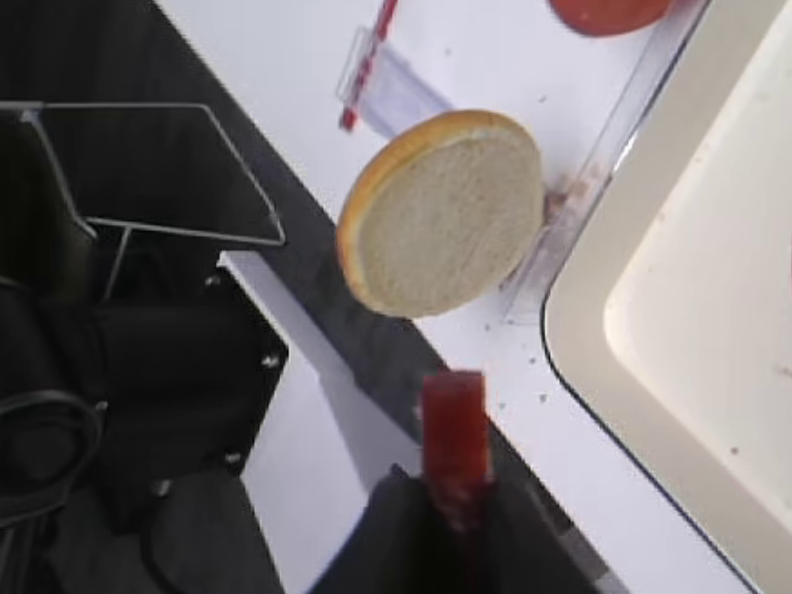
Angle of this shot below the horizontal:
39°
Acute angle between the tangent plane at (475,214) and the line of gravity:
4°
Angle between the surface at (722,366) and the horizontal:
2°
